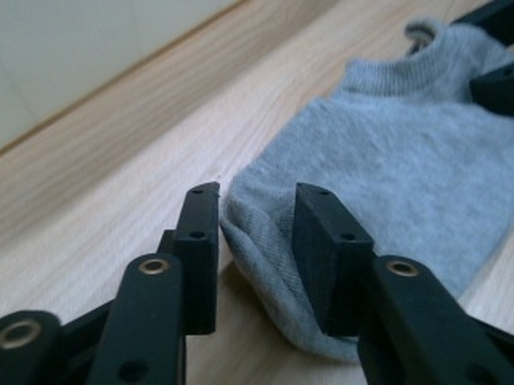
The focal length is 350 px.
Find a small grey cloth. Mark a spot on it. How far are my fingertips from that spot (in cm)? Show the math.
Where the fingertips would meet: at (253, 215), depth ≈ 11.4 cm
Small grey cloth: at (434, 166), depth ≈ 11.7 cm
Ahead = object depth - fingertip depth = 11.7 - 11.4 = 0.3 cm
Right of the fingertips ≈ 6.1 cm
Down from the fingertips ≈ -1.7 cm
Straight-line distance = √(ahead² + right² + down²) = √(0.3² + 6.1² + (-1.7)²) = 6.3 cm
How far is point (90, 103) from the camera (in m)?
0.16
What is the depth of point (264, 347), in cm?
10.6
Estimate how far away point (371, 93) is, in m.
0.14
